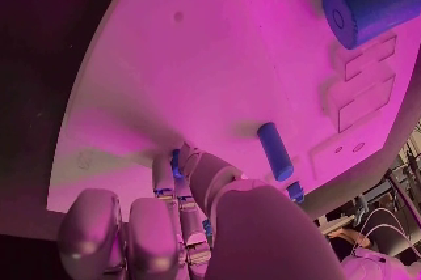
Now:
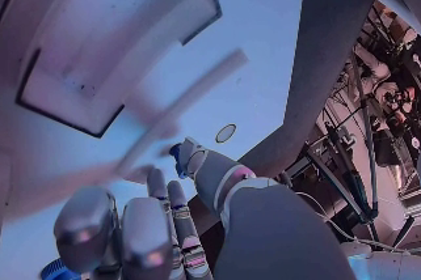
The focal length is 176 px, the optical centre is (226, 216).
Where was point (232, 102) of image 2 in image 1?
[367, 131]
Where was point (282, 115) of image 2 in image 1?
[384, 139]
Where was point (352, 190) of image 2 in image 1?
out of view
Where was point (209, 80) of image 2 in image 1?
[364, 119]
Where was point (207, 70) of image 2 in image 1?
[366, 115]
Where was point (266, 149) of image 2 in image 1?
[366, 166]
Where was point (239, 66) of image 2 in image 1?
[376, 114]
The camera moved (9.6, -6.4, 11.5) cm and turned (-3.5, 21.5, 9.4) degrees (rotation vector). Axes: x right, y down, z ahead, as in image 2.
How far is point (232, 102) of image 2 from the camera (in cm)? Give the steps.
Match in image 1: (367, 131)
Lens distortion: too large to triangulate
Depth ~ 13.1 cm
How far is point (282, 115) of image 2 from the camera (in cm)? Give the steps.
Match in image 1: (384, 139)
Lens distortion: too large to triangulate
Depth ~ 22.1 cm
